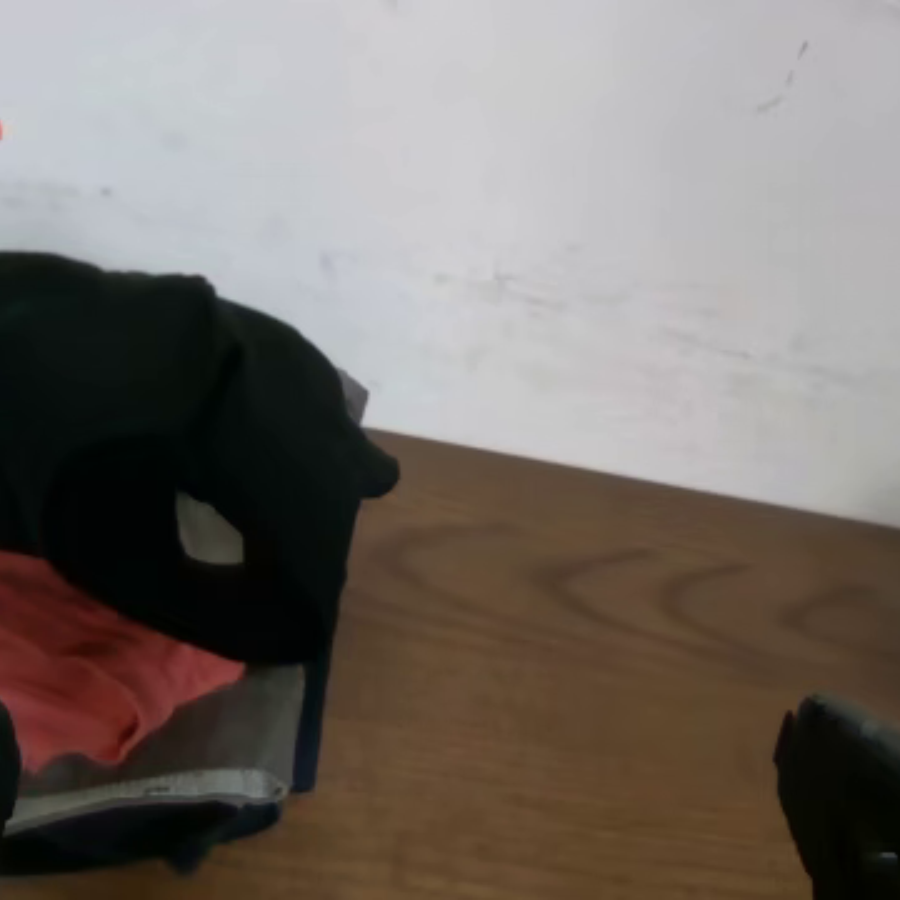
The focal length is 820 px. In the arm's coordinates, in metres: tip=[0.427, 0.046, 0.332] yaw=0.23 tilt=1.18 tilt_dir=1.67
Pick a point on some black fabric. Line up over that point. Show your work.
Black fabric: pixel (88, 391)
Spot straight below the gripper: below the image
Offset right in the image: about -0.067 m
Offset up in the image: about 0.152 m
Image right, in the arm's axes = (cos(yaw), sin(yaw)) = (cos(0.23), sin(0.23)) = (0.974, 0.228)
Image up, in the arm's axes = (-sin(yaw), cos(yaw)) = (-0.228, 0.974)
Move = offset right * image right + offset up * image up = -0.067 * (0.974, 0.228) + 0.152 * (-0.228, 0.974) = (-0.100, 0.133) m
Goal = tip + move = (0.427, 0.046) + (-0.100, 0.133) = (0.327, 0.179) m
Length of the move = sqrt((-0.100)^2 + 0.133^2) = 0.166 m
Already lined up (within 0.02 m)? 0.166 >= 0.02, so no
